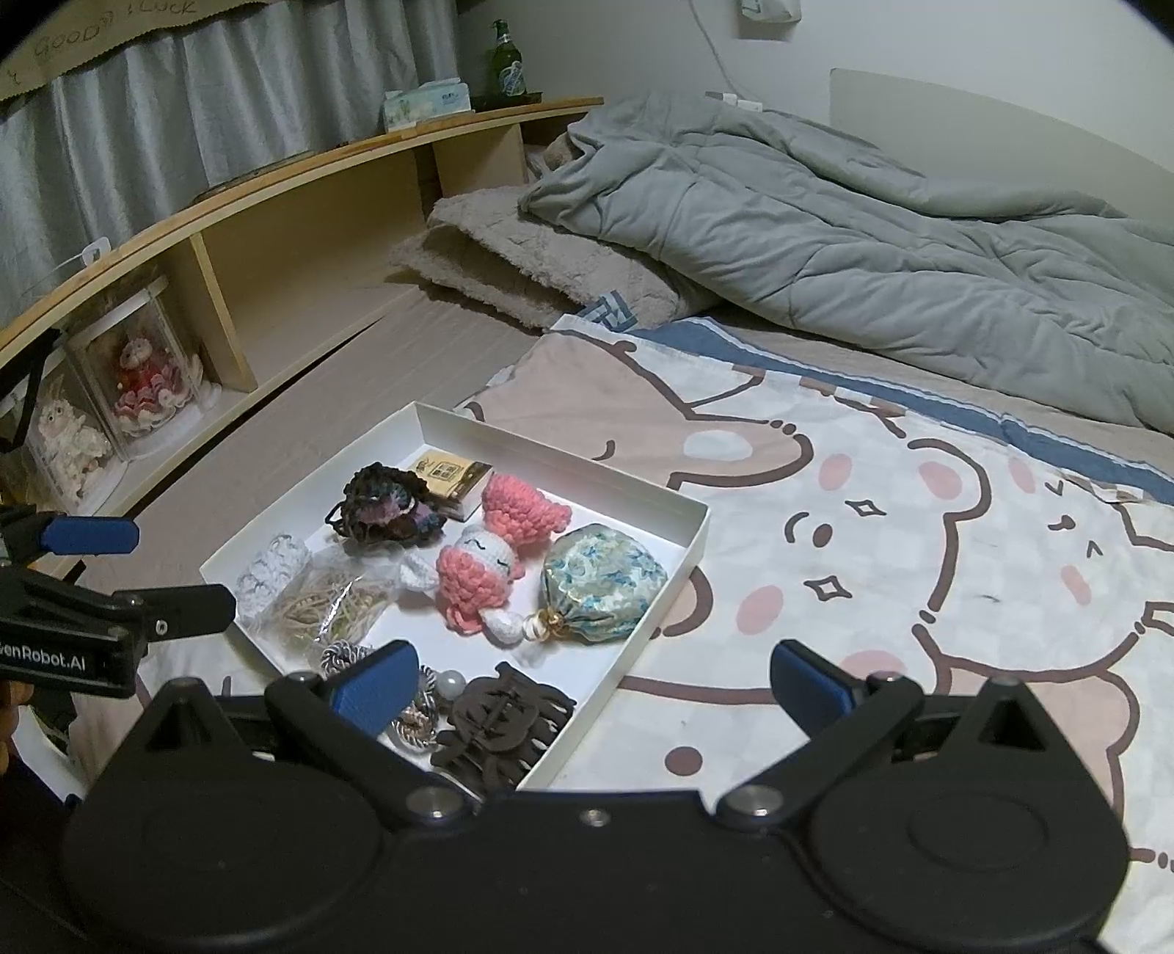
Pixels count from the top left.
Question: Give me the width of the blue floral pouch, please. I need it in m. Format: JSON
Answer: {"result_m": 0.080}

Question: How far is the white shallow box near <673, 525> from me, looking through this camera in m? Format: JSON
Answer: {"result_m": 0.417}

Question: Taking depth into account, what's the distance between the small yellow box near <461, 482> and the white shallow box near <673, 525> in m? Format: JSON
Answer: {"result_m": 0.180}

